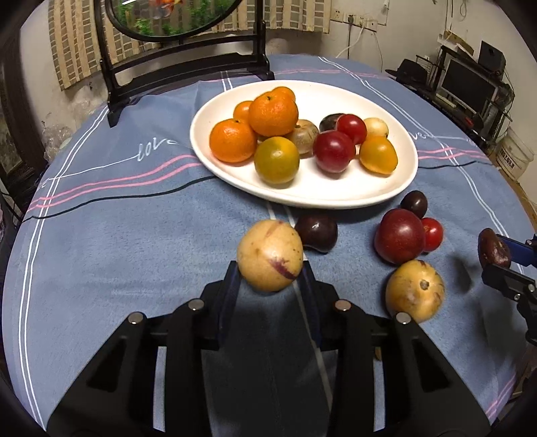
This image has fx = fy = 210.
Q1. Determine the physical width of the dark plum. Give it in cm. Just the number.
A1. 3.1

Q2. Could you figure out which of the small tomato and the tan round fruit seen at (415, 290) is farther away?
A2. small tomato

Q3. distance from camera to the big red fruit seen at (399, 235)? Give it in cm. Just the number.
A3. 11.9

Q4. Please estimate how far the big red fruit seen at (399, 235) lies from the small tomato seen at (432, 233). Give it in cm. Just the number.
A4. 4.4

